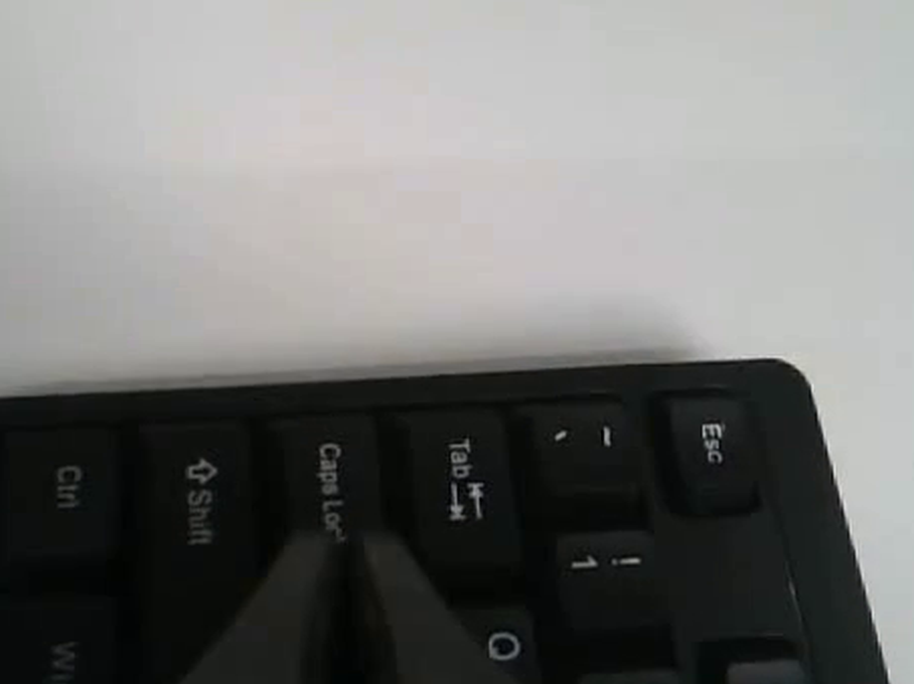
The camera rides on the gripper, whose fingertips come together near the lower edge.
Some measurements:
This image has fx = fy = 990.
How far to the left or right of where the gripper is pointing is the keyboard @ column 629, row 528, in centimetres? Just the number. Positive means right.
4.1
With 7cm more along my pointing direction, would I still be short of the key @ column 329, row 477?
no
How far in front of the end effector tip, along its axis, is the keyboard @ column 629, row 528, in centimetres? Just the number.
2.5
